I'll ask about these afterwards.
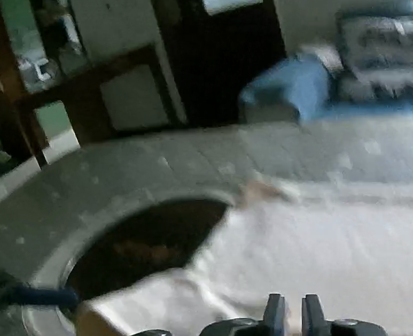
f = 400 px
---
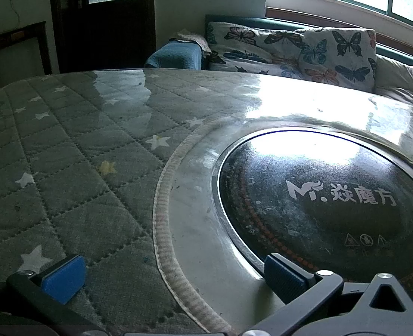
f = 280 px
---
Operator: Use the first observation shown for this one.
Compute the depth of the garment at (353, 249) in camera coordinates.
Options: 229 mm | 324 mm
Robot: 324 mm
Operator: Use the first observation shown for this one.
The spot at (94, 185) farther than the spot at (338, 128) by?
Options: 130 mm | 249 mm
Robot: 130 mm
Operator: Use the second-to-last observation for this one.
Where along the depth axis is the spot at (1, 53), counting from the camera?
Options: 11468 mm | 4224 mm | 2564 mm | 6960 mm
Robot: 4224 mm
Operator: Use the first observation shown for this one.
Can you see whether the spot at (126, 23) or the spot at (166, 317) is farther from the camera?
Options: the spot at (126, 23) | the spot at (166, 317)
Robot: the spot at (126, 23)
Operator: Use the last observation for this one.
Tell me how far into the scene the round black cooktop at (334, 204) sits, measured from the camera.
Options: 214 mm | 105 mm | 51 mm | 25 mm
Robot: 214 mm
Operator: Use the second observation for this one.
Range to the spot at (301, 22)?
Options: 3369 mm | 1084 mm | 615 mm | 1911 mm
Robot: 1911 mm
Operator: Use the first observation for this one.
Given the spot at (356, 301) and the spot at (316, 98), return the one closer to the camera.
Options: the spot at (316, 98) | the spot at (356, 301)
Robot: the spot at (356, 301)
